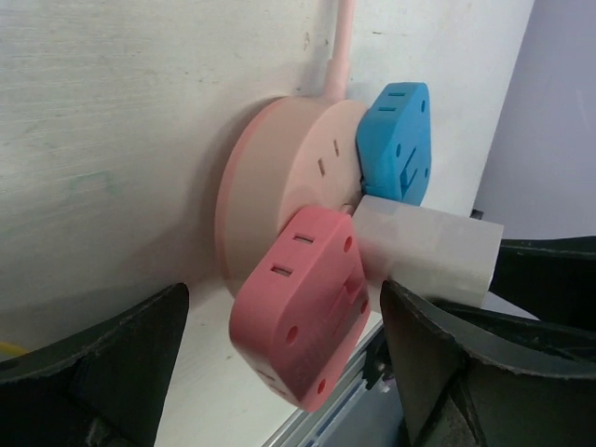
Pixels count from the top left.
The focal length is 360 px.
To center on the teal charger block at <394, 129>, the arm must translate right.
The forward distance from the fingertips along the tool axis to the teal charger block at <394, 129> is 0.045 m.
